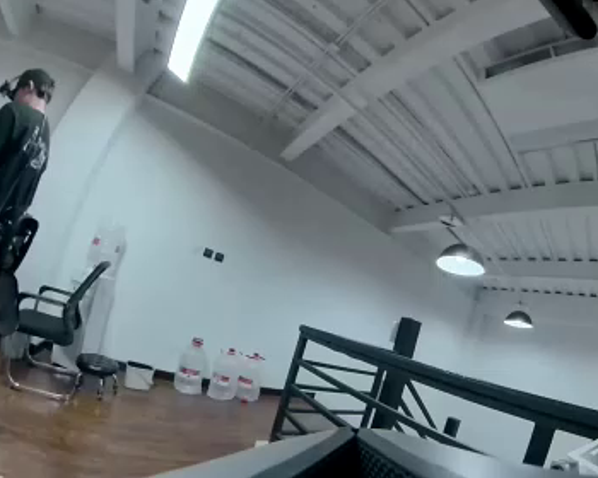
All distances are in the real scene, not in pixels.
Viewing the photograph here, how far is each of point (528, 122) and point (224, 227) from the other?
108.02 inches

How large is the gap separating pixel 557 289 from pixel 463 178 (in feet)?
10.04

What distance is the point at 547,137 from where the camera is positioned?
153.3 cm

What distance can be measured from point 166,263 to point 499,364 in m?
5.25

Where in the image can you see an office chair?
(58, 321)

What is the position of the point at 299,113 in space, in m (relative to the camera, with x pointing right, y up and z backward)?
(-0.017, 1.229, -2.550)

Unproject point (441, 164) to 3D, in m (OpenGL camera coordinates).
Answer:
(1.403, 0.823, -2.435)

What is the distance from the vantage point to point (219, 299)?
2372mm

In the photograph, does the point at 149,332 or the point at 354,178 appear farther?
the point at 354,178

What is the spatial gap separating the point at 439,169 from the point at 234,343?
2.73 metres

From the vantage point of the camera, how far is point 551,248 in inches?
99.02

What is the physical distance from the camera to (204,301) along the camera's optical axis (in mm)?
2309

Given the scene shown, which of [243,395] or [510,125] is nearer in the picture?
[510,125]

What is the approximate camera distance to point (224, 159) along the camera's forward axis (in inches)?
101.22

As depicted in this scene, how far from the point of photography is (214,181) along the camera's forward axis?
98.57 inches

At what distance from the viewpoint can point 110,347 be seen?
1875 millimetres

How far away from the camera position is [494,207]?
2318 millimetres

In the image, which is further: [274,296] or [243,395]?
[274,296]
